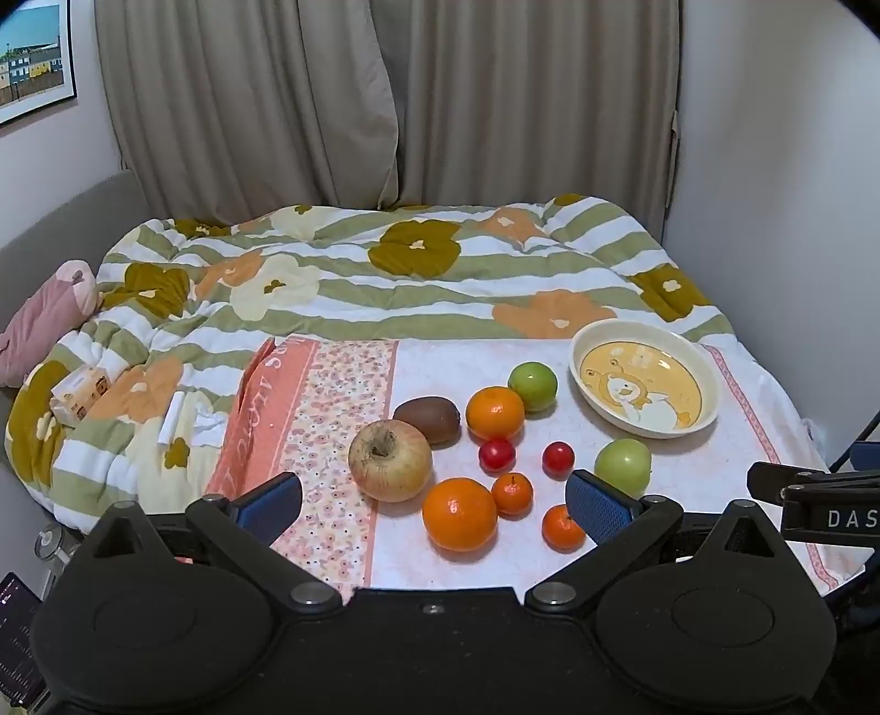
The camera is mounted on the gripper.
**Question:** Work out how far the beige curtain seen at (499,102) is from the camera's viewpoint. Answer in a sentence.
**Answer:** The beige curtain seen at (499,102) appears at a camera distance of 1.15 m.

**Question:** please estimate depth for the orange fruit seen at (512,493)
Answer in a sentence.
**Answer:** The estimated depth of the orange fruit seen at (512,493) from the camera is 0.33 m.

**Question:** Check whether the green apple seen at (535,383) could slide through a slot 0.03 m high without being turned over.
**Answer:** No

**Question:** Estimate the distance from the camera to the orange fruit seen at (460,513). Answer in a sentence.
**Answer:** Along the camera's viewing axis, the orange fruit seen at (460,513) is 0.30 m out.

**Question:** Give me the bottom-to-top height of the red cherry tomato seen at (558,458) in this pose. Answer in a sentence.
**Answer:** As it sits, the red cherry tomato seen at (558,458) is 0.03 m tall.

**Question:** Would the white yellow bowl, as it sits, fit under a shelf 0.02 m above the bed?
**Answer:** No

